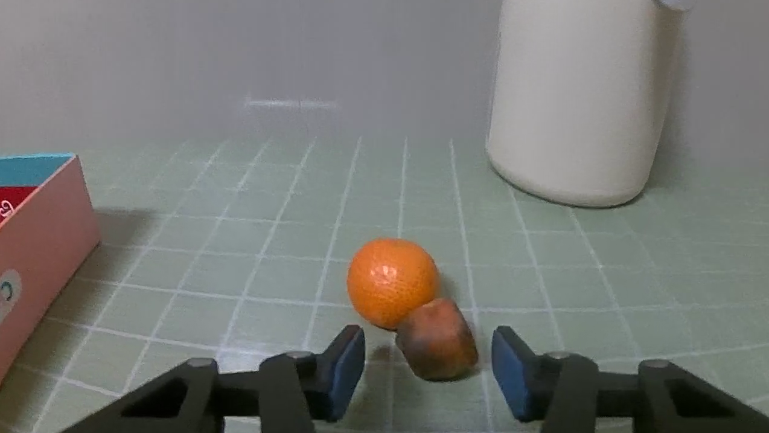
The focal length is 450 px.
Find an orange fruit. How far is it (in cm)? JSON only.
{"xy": [391, 278], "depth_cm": 17.1}
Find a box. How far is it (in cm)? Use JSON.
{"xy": [49, 202], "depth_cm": 16.2}
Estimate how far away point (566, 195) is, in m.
0.283
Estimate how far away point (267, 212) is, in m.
0.261
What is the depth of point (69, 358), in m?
0.143
